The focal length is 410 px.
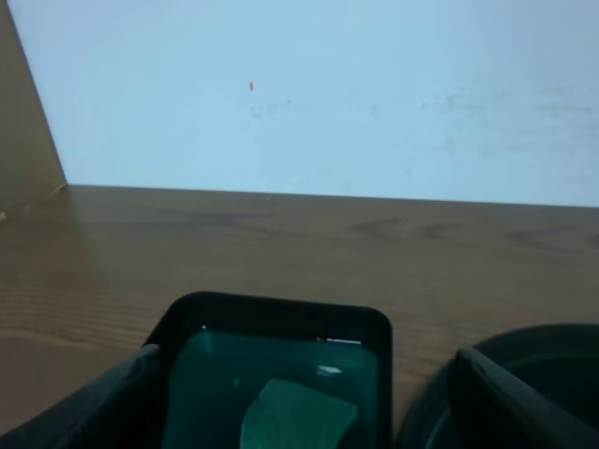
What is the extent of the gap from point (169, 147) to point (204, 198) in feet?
0.313

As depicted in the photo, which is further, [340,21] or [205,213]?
[205,213]

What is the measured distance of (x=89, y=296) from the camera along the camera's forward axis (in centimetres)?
43.5

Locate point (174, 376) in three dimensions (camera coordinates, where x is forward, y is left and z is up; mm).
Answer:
(333, 103, -124)

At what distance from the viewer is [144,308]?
1.360ft

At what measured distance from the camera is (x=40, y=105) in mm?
638

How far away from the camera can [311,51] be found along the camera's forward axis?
528 millimetres

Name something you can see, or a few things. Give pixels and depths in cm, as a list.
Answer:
- green sponge (296,418): 26.3 cm
- rectangular dark-green tray (268,317): 35.7 cm

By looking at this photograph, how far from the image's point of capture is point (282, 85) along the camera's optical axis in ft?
1.820

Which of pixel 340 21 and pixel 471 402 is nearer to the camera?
pixel 471 402

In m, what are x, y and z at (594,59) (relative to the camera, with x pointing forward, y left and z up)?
(0.478, -0.357, 0.200)

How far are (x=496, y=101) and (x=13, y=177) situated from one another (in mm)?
691

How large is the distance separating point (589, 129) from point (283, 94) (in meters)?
0.407

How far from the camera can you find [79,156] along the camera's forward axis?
66.9 centimetres

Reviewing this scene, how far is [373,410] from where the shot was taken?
29.6 centimetres

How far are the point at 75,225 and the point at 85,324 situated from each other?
0.238 meters

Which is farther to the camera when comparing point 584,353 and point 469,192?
point 469,192

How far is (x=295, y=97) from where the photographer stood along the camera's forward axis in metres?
0.560
